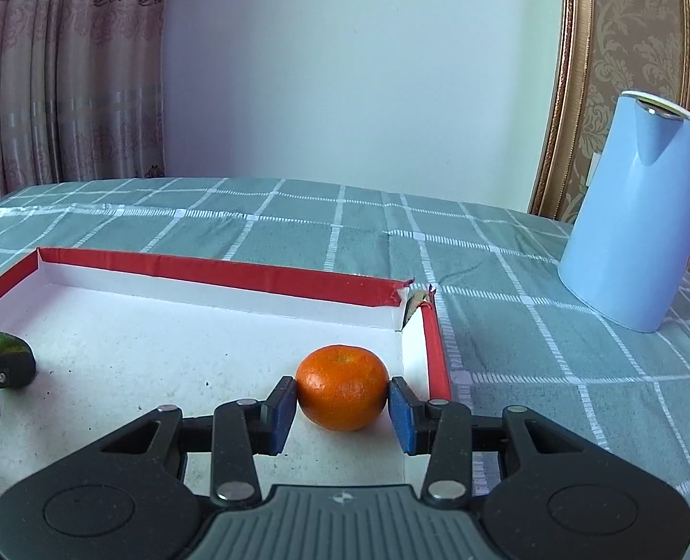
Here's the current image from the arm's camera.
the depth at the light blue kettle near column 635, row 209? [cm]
approx. 25.4 centimeters

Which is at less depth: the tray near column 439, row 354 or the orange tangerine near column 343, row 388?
the orange tangerine

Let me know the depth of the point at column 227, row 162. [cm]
approx. 110.1 centimeters

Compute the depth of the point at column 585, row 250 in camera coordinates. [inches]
approx. 12.3 inches

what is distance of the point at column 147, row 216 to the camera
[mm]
approx. 375 millimeters

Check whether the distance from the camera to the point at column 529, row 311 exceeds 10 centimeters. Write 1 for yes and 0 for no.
1

